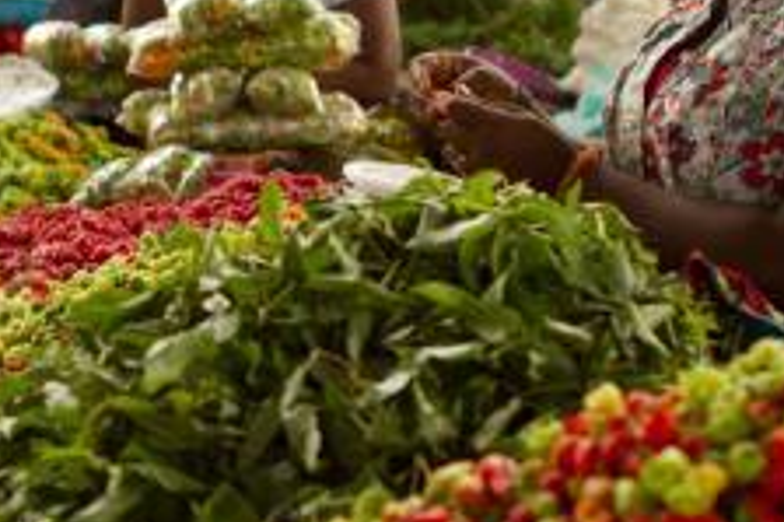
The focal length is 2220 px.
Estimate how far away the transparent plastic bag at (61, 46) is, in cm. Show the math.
Endpoints: (21, 49), (90, 49)
Physical span: about 18.2 cm
Span in the image = 90 - 21 = 69 px
Depth = focal length * physical span / span in the image = 2220 * 18.2 / 69 = 585.6 cm
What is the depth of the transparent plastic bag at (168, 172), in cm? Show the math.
Endpoints: (127, 173), (211, 168)
Physical span: about 17.6 cm
Span in the image = sqrt((211 - 127)^2 + (173 - 168)^2) = 84 px
Depth = focal length * physical span / span in the image = 2220 * 17.6 / 84 = 465.1 cm
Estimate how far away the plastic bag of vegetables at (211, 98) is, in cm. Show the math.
Endpoints: (170, 94), (242, 94)
Physical span: about 15.5 cm
Span in the image = 242 - 170 = 72 px
Depth = focal length * physical span / span in the image = 2220 * 15.5 / 72 = 477.9 cm
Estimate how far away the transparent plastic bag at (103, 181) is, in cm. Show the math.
Endpoints: (71, 200), (137, 157)
Physical span: about 16.7 cm
Span in the image = sqrt((137 - 71)^2 + (200 - 157)^2) = 79 px
Depth = focal length * physical span / span in the image = 2220 * 16.7 / 79 = 469.3 cm
